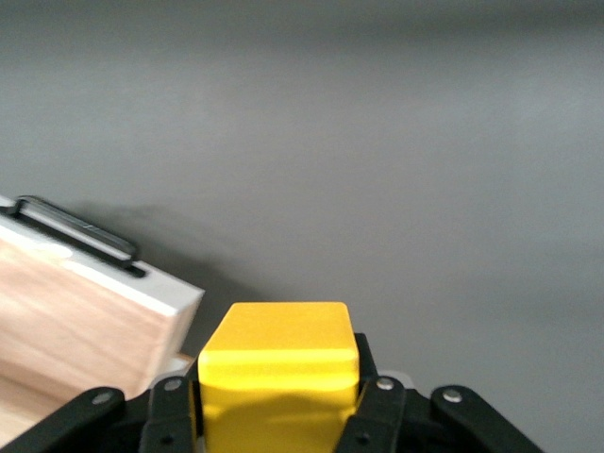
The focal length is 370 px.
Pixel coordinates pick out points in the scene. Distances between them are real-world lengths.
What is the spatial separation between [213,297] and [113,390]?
1.557 feet

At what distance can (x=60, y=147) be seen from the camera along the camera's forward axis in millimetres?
557

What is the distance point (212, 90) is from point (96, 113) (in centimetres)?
18.3

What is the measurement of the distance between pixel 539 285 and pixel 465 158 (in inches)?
8.47

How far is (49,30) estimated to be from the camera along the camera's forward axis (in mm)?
525

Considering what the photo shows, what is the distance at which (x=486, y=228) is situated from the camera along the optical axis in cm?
51.4

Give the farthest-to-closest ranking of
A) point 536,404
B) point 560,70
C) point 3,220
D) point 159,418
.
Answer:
point 536,404 > point 560,70 > point 3,220 > point 159,418

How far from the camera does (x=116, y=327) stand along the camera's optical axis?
47.9cm

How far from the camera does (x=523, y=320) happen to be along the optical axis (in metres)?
0.534

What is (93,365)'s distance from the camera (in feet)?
1.599

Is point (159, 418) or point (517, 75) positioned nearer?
point (159, 418)

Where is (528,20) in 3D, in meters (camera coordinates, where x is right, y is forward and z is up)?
(0.286, 0.460, 0.264)

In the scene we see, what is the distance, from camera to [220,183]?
54.2 cm

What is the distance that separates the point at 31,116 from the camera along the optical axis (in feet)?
1.811

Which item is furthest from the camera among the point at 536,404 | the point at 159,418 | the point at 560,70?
the point at 536,404

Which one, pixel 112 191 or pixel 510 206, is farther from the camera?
pixel 112 191

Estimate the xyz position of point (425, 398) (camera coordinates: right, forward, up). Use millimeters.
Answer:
(38, 113, -53)

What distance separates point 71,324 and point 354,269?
0.396 m

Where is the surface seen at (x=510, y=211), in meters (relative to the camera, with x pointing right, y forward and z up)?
(0.287, 0.506, 0.022)

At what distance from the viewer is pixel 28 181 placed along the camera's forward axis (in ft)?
1.880

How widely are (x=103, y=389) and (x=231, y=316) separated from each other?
0.048m

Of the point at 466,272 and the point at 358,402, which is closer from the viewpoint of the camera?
the point at 358,402

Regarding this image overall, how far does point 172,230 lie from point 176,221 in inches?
0.65
